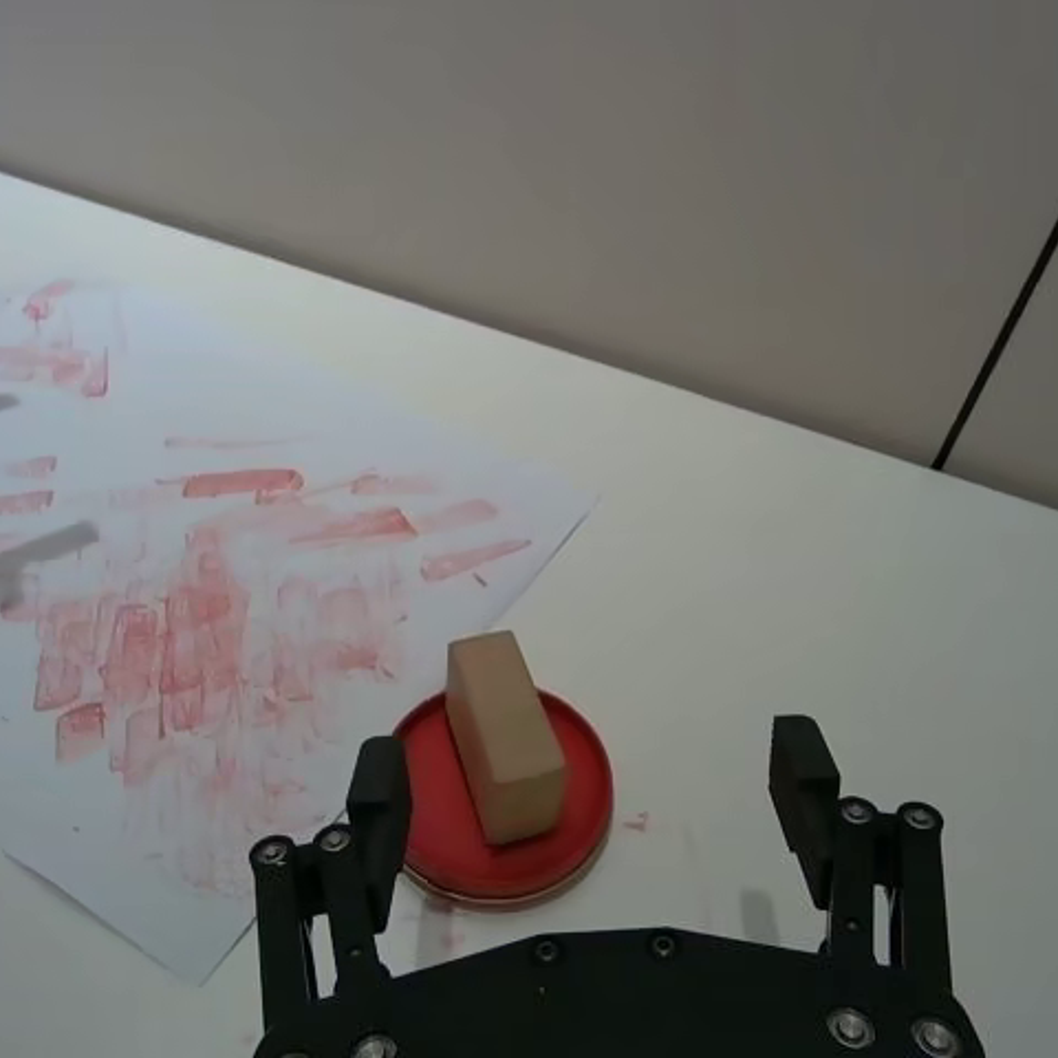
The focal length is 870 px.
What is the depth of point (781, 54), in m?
0.33
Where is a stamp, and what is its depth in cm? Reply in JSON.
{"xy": [505, 730], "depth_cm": 21.8}
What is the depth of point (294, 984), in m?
0.13
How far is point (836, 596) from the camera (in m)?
0.33
